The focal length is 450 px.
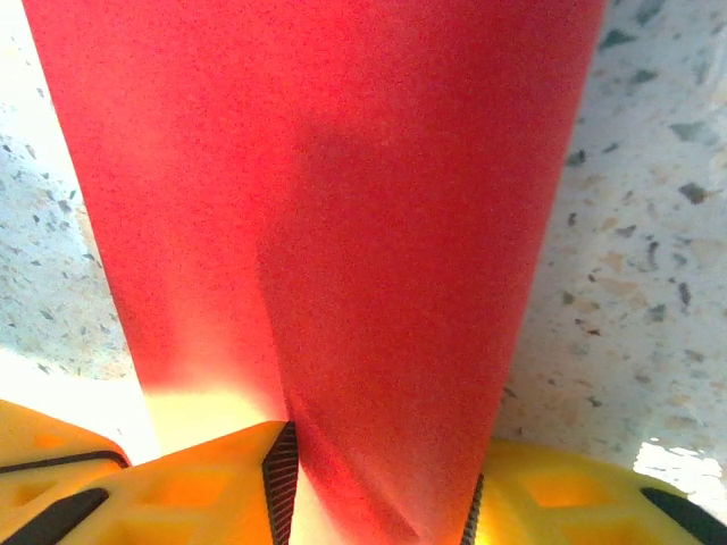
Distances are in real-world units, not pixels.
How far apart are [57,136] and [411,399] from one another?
0.270ft

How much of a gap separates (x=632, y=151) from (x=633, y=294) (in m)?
0.02

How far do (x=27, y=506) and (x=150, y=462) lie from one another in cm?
2.6

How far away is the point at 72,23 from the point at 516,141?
0.231 feet

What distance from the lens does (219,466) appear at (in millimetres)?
70

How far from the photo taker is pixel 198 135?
71 mm

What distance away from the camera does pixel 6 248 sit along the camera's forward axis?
10.9 centimetres

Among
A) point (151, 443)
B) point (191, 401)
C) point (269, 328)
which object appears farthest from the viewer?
point (151, 443)

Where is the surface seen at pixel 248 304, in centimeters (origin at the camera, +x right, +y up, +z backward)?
(-2.2, -0.5, -8.5)

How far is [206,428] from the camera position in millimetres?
113

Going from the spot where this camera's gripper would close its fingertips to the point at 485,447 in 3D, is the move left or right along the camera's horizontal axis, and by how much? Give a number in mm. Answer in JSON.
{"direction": "right", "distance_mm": 19}

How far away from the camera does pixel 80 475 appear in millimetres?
83

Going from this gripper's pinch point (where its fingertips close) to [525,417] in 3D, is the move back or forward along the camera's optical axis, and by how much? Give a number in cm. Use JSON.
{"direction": "back", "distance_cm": 1.7}

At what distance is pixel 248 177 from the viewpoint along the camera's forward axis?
0.233ft

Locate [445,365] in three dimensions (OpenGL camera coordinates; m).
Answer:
(0.013, -0.014, -0.070)

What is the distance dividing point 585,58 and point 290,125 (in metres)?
0.04

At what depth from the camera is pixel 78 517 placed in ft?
0.19

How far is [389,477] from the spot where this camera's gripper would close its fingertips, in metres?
0.009

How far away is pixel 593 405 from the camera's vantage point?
0.229ft

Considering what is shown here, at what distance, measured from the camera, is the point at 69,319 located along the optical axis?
0.11m

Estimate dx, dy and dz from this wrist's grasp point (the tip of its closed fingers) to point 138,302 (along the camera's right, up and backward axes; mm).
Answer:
(-52, 29, -6)

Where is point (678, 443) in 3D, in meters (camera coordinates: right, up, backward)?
(0.048, -0.026, -0.068)

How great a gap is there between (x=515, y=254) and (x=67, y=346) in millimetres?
122

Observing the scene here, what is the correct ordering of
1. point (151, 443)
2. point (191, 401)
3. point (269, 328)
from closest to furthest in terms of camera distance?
1. point (269, 328)
2. point (191, 401)
3. point (151, 443)

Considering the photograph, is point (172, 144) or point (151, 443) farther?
point (151, 443)

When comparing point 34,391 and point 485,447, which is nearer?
point 485,447

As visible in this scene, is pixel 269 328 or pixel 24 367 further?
pixel 24 367
